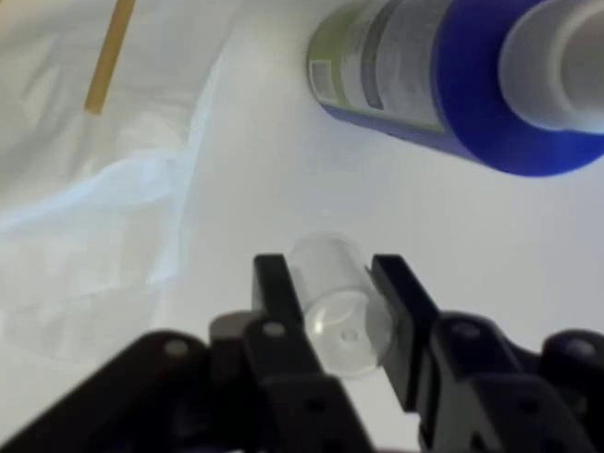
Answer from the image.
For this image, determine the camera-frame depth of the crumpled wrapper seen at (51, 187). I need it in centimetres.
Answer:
Roughly 26.5cm.
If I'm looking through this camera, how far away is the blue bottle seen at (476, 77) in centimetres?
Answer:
Roughly 16.6cm.
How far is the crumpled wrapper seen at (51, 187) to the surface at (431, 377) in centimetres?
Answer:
They're about 18.8cm apart.
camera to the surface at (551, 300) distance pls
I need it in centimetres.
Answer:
It's roughly 33.4cm from the lens.
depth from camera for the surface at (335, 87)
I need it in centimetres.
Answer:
It's roughly 25.1cm from the lens.
